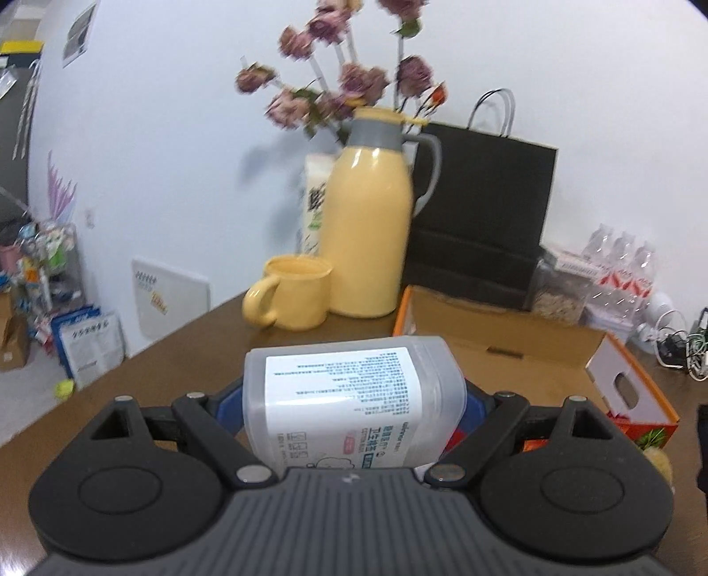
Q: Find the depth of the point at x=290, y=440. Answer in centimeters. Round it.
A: The camera is 10 cm from the point at x=290, y=440.
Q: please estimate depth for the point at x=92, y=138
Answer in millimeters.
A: 946 mm.
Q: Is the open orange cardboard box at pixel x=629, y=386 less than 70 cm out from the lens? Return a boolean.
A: True
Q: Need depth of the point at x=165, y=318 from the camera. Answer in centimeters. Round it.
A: Close to 103 cm.
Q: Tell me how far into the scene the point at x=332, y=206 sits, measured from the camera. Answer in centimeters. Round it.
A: About 46 cm from the camera.
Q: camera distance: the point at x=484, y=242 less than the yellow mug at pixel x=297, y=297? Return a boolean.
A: False
